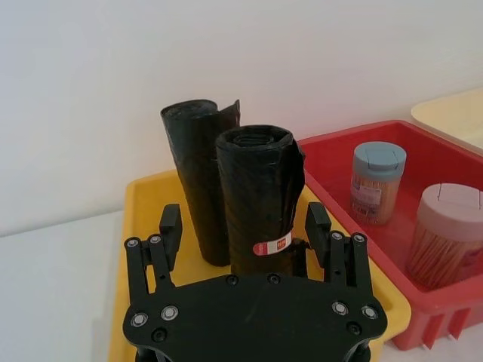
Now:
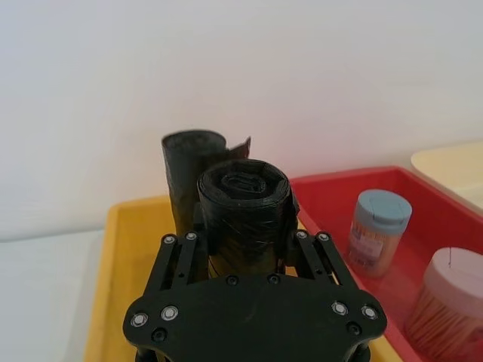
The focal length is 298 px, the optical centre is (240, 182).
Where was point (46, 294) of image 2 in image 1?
[82, 265]
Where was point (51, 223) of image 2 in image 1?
[79, 208]
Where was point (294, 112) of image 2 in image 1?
[289, 78]
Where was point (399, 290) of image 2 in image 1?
[402, 234]
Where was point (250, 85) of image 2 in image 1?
[243, 57]
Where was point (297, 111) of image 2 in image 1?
[292, 77]
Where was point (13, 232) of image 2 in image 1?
[48, 219]
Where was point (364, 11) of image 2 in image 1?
out of view
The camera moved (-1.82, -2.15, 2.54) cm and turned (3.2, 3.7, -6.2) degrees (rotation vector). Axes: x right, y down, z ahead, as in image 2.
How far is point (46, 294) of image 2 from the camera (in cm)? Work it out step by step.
Match in image 1: (82, 265)
Lens distortion: small
Corrected for the turn = (82, 265) rotated by (-3.2, -3.7, 6.2) degrees = (44, 267)
Shift in y = 267 - 294 = -27 px
Pixels from centre = 267 - 182 = 85 px
Depth = (focal length · move down - pixels from centre · move ahead) / shift = (298 · (-2.15) - 85 · 2.54) / (-27) = (-640.7 - 215.9) / (-27) = -856.6 / (-27) = 31.7 cm
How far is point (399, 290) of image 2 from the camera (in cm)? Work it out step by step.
Match in image 1: (402, 234)
Lens distortion: small
Corrected for the turn = (402, 234) rotated by (-3.2, -3.7, 6.2) degrees = (373, 265)
Shift in x = 373 - 399 = -26 px
Pixels from centre = 373 - 240 = 133 px
Depth = (focal length · move right - pixels from centre · move ahead) / shift = (298 · (-1.82) - 133 · 2.54) / (-26) = (-542.36 - 337.82) / (-26) = -880.18 / (-26) = 33.9 cm
